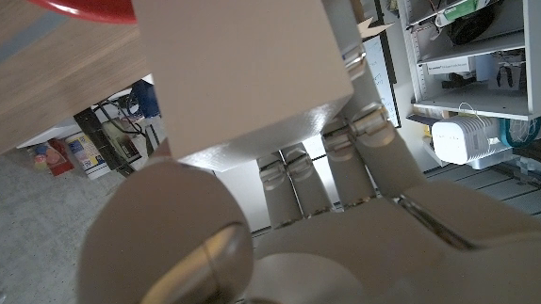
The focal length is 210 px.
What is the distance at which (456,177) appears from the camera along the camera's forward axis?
2094 millimetres

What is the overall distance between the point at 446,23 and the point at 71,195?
2.42 meters

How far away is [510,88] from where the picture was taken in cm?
136.6

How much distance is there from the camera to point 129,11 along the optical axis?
0.488 ft

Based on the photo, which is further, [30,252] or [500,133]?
[500,133]

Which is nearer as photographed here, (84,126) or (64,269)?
(84,126)

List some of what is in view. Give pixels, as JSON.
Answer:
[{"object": "pale cube", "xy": [239, 58]}]

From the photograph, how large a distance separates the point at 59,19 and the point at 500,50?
72.94 inches

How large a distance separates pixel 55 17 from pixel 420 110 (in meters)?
2.49

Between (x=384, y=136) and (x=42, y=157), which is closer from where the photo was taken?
(x=384, y=136)

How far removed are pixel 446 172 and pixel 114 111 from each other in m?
2.81

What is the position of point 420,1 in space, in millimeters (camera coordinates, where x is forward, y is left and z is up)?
(1699, -1183, 1089)

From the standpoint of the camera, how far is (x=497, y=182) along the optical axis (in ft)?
6.11

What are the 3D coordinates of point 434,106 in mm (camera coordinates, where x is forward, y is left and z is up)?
(1742, -1347, 338)

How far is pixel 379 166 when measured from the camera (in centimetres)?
9.2

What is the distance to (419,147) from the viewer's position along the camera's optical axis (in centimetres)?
227.4

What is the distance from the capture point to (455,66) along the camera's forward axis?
158.0cm

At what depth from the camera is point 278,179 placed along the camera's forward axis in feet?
0.42
